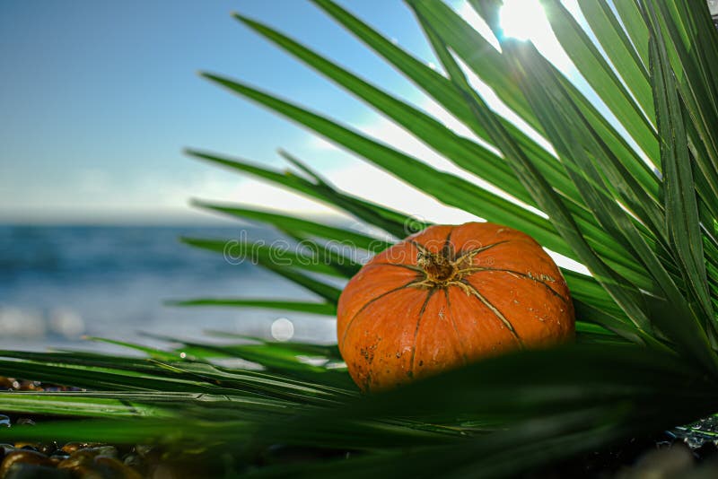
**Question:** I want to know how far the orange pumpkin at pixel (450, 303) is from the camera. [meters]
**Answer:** 0.405 meters

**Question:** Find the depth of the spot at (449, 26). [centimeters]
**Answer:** 41.4 centimeters

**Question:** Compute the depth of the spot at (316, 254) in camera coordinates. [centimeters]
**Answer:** 52.5 centimeters

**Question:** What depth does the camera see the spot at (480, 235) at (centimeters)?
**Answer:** 43.3 centimeters

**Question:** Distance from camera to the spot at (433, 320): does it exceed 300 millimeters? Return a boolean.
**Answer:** True

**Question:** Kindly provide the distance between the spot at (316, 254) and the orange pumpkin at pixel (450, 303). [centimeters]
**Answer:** 14.5 centimeters

